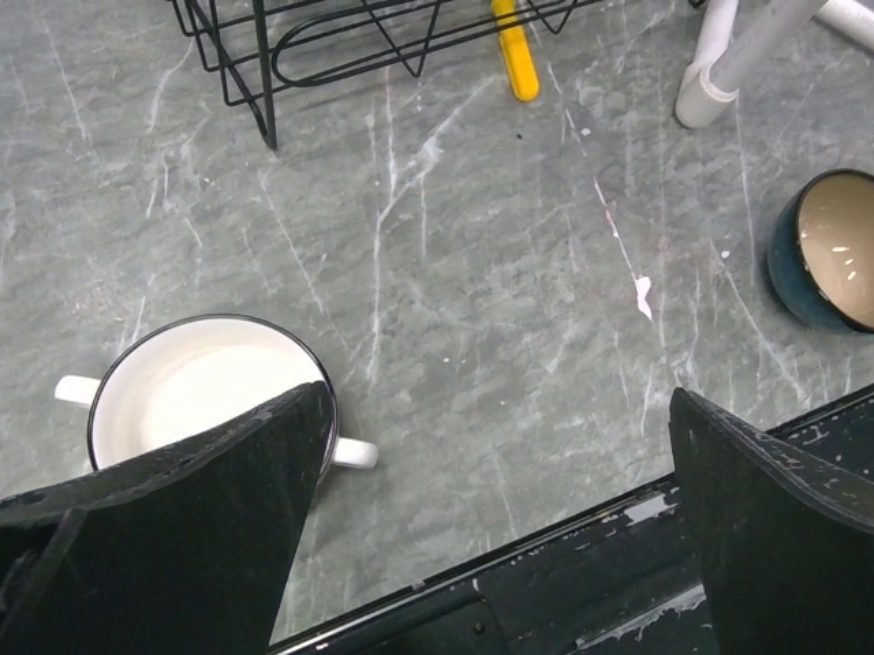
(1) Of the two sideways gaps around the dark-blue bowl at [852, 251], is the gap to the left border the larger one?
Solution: yes
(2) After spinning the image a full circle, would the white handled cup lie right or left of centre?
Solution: left
